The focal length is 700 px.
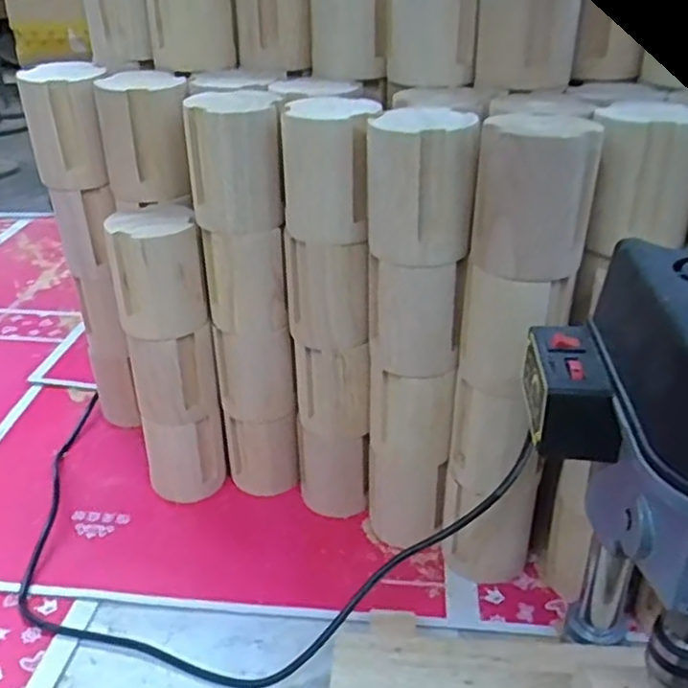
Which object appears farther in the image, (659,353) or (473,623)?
(473,623)

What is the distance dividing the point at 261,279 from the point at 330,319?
0.240 feet

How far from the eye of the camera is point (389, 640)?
544 mm

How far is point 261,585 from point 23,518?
26.2 centimetres

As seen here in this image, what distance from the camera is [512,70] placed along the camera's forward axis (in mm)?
568

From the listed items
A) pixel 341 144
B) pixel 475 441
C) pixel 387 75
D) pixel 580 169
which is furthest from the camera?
pixel 387 75

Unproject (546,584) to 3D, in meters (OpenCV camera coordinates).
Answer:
(0.181, 0.214, 0.624)

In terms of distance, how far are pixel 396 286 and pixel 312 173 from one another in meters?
0.107

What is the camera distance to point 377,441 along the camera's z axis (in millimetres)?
630

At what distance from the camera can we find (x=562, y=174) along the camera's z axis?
1.466 feet

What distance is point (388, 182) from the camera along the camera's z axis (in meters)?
0.501

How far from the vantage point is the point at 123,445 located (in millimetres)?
802

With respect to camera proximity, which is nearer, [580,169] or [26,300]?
[580,169]

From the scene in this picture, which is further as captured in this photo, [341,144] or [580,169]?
[341,144]

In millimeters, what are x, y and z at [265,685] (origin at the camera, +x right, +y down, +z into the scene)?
(-61, 266, 545)

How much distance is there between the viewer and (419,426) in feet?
1.966

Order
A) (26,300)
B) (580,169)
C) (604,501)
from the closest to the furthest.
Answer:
(604,501)
(580,169)
(26,300)

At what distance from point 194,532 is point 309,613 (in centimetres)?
15.2

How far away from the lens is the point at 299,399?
66.5cm

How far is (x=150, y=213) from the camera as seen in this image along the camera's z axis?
615 millimetres

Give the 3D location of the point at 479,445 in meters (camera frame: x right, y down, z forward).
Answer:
(0.110, 0.082, 0.569)

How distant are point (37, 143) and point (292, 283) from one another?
278 mm

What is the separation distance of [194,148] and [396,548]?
40.6 cm
